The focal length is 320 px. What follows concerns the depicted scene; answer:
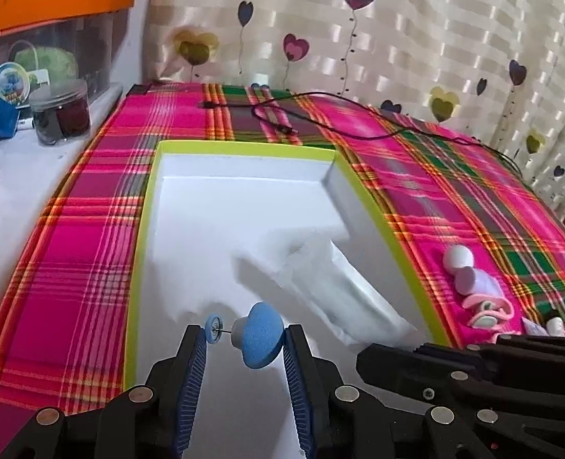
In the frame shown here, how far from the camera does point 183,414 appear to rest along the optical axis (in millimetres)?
71

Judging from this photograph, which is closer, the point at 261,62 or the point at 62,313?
the point at 62,313

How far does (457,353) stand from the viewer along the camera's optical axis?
4.37 inches

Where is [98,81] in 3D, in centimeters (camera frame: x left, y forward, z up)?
(26.7, 37.9, 23.1)

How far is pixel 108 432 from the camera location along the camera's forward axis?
0.175 feet

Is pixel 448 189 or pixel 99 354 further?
pixel 448 189

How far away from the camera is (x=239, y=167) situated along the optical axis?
256 millimetres

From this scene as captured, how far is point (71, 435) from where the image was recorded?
5.3 cm

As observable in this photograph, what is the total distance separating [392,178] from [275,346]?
0.272m

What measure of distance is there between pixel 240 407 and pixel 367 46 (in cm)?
55.1

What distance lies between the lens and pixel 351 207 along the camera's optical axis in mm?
239

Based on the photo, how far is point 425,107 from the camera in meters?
0.579

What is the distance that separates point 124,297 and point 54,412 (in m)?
0.109

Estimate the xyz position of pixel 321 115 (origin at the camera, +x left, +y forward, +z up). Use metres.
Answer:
(-0.058, 0.434, 0.164)

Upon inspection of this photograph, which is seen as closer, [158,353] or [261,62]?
[158,353]

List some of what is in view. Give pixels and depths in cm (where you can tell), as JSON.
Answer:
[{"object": "packet", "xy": [347, 295], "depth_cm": 12.9}, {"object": "orange-lidded bin", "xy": [35, 3]}]

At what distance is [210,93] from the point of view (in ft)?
1.429

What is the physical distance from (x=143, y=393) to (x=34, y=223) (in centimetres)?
19.7
